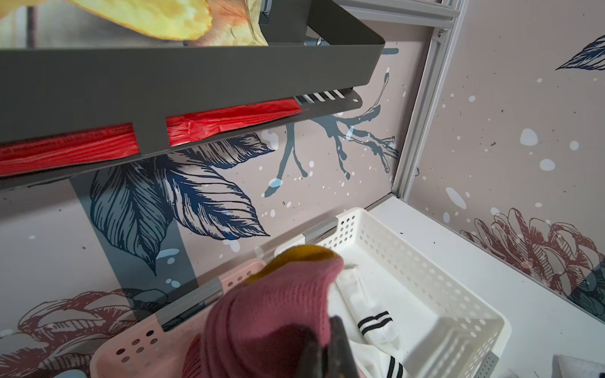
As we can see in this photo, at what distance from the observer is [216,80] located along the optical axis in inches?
5.64

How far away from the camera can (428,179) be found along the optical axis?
0.674 m

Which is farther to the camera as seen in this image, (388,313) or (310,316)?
(388,313)

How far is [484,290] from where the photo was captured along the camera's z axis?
45.9 cm

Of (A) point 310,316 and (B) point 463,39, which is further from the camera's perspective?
(B) point 463,39

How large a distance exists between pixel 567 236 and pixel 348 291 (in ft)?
1.536

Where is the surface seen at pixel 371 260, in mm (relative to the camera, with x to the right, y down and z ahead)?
(142, 136, 505)

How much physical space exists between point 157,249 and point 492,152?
66.7cm

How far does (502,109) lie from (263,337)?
626 mm

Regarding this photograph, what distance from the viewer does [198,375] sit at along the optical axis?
0.984 ft

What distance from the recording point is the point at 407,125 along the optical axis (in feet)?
2.286

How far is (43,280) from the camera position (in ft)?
0.995

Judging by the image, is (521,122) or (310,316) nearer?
(310,316)

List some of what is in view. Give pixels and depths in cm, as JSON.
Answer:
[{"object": "maroon sock", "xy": [276, 316], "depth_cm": 8.6}]

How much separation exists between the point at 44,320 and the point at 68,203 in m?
0.141

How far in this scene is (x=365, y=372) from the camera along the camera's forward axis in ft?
0.905

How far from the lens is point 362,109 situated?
0.543 meters

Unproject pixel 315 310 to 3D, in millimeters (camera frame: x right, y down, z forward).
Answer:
(4, 37, 81)
